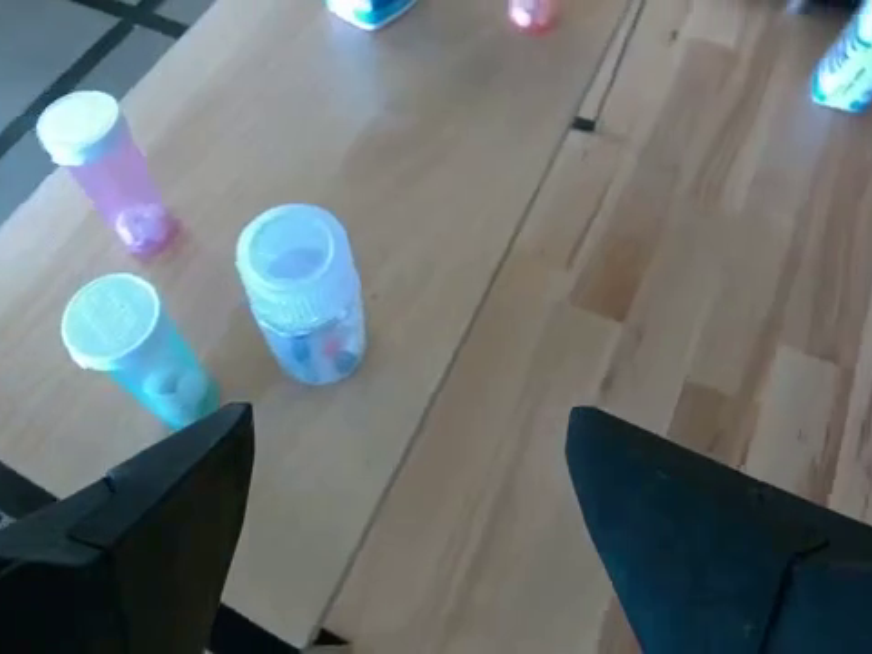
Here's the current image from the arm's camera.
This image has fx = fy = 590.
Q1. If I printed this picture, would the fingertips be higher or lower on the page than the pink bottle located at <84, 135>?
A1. lower

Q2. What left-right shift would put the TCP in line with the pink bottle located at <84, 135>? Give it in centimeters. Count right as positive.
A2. -10.0

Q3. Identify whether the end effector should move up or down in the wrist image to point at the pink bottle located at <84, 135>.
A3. up

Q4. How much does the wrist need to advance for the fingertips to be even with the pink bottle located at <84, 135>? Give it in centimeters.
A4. 9.6

